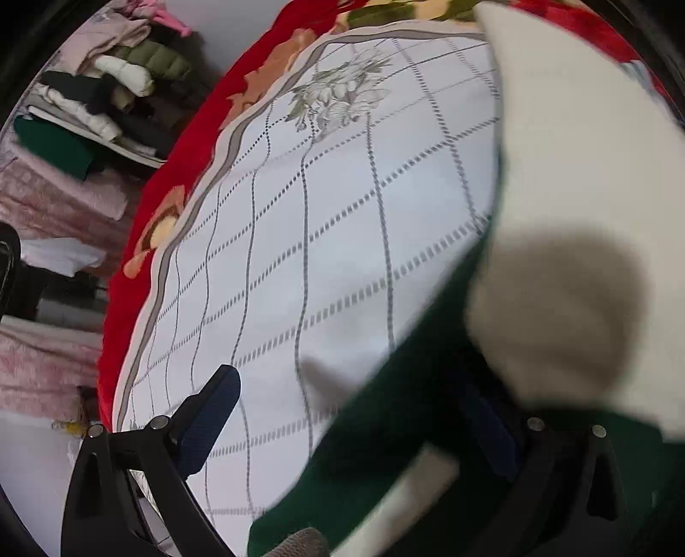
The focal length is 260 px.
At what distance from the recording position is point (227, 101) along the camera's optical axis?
32.7 centimetres

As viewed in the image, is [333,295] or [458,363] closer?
[458,363]

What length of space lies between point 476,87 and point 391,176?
11.8 centimetres

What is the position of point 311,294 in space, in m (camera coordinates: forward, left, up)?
(0.164, 0.021, -0.004)

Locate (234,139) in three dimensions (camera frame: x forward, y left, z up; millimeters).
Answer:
(262, 133, 181)

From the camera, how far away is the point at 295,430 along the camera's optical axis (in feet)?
0.483

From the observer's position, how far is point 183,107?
110.2 centimetres

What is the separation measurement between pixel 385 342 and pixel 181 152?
1.454 ft

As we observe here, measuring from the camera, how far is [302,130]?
20.9 centimetres

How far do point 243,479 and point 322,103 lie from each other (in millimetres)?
340

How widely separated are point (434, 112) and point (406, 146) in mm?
42

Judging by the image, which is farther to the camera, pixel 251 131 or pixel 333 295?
pixel 251 131

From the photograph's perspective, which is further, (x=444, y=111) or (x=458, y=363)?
(x=444, y=111)

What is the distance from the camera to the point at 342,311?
15.2 cm

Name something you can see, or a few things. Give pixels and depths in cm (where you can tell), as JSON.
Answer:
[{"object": "sheet", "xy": [342, 240], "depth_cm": 16.3}, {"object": "white garment", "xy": [557, 300]}]

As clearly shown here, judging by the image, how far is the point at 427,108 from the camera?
158 millimetres

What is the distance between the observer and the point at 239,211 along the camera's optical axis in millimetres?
216

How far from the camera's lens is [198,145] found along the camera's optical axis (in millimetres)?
310
